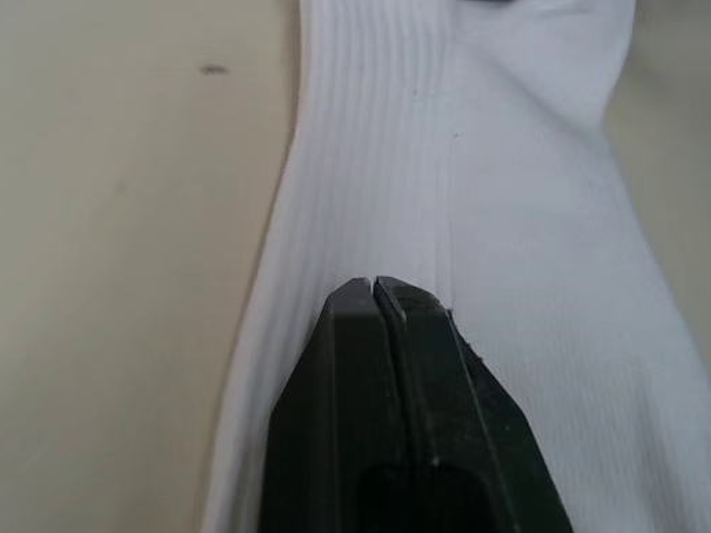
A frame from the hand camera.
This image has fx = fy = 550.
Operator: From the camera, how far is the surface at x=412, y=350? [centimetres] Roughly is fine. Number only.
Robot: 7
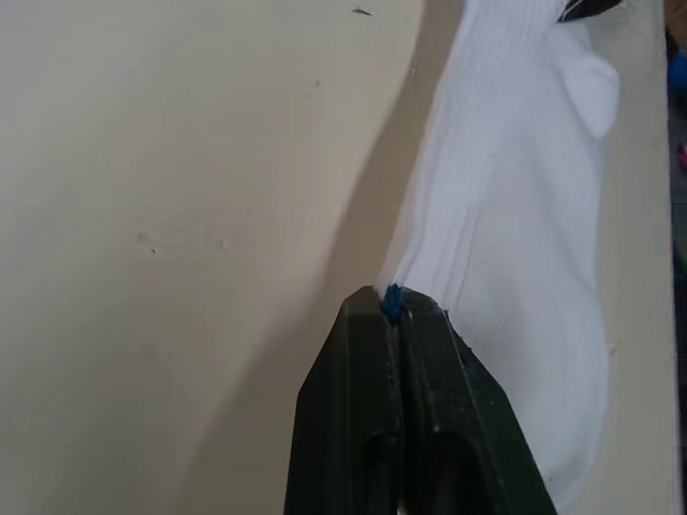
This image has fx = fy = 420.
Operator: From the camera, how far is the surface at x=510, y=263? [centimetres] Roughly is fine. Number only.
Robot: 11
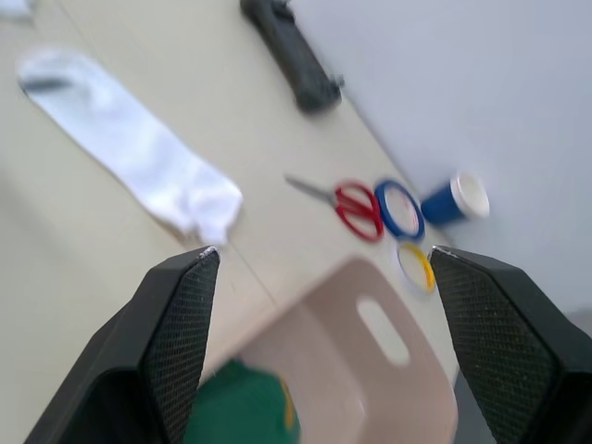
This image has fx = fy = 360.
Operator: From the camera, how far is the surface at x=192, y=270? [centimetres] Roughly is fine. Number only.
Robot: 8
